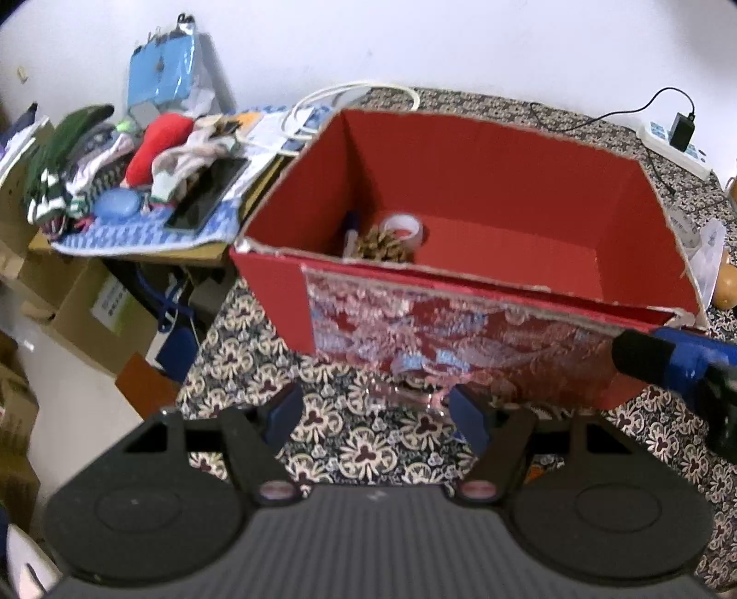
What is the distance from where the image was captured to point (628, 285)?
249mm

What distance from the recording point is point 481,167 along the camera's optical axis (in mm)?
300

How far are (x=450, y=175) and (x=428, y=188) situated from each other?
3.0cm

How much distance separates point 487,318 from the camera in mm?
166

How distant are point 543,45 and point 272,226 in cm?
61.2

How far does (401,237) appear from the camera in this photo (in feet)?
1.072

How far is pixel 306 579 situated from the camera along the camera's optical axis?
0.036 meters

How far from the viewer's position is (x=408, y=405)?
240 mm

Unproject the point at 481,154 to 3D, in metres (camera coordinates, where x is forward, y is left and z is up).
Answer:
(0.287, -0.094, 0.141)

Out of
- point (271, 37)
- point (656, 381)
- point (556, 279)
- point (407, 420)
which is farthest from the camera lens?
point (271, 37)

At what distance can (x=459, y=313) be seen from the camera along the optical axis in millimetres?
168

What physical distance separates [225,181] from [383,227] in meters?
0.298

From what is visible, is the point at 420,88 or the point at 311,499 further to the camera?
the point at 420,88

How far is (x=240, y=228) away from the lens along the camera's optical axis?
42.4 cm

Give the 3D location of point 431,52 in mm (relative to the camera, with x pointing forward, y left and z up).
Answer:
(526, -100, 493)

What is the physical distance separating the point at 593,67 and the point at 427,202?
0.501 meters

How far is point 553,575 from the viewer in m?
0.034

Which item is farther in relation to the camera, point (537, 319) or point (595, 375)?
point (595, 375)

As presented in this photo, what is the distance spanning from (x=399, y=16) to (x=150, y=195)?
1.827 feet

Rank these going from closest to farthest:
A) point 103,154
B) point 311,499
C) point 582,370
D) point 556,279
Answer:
point 311,499 < point 582,370 < point 556,279 < point 103,154

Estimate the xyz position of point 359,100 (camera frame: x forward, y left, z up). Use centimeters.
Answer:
(64.1, 4.4, 44.3)

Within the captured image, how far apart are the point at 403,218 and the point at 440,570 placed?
0.333 metres

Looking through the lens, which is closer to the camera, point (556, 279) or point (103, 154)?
point (556, 279)
